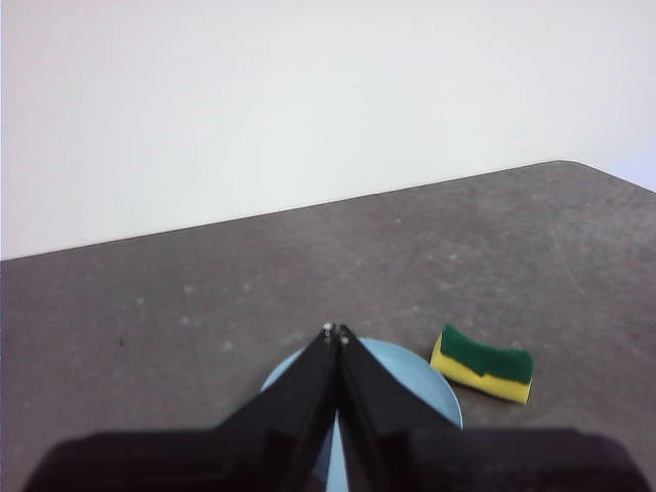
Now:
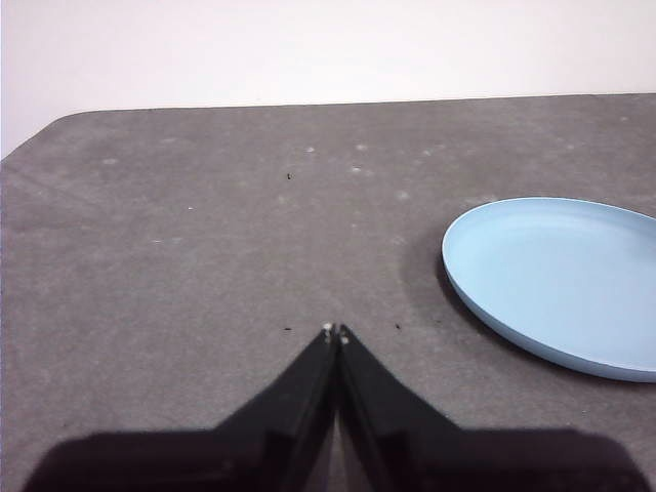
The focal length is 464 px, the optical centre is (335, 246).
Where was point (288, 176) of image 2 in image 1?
[121, 342]
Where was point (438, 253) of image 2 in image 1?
hidden
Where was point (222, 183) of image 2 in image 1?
[57, 365]
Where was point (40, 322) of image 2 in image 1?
out of view
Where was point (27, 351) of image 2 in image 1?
out of view
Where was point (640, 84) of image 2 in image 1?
[410, 180]
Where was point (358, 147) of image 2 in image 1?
[186, 289]
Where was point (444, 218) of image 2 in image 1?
[262, 366]
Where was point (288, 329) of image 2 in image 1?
out of view
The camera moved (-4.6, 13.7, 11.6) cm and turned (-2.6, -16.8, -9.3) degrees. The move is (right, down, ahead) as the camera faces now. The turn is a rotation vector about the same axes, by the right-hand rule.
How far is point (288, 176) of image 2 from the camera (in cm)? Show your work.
Match in image 1: (121, 342)
Lens distortion: small
Without the rotation = (121, 342) rotated by (2.6, 16.8, 9.3) degrees = (261, 291)
Shift in y = 291 - 176 = 115 px
Pixels from centre = 291 - 246 = 45 px
Depth = (focal length * move down - pixels from centre * move ahead) / shift = (464 * 13.7 - 45 * 11.6) / 115 = (6356.8 - 522) / 115 = 5834.8 / 115 = 50.7 cm
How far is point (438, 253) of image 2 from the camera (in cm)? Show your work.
Match in image 1: hidden, so can't triangulate
Depth: about 38.1 cm
